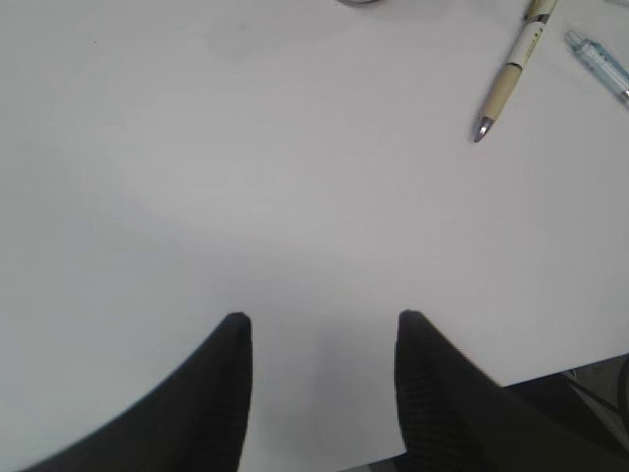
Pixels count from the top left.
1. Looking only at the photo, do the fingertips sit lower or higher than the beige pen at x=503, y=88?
Lower.
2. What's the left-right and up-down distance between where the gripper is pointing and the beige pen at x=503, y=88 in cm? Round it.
Right by 12 centimeters, up by 4 centimeters.
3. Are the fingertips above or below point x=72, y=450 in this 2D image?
Above.
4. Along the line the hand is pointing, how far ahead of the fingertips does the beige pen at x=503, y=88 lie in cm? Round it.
22 centimeters.
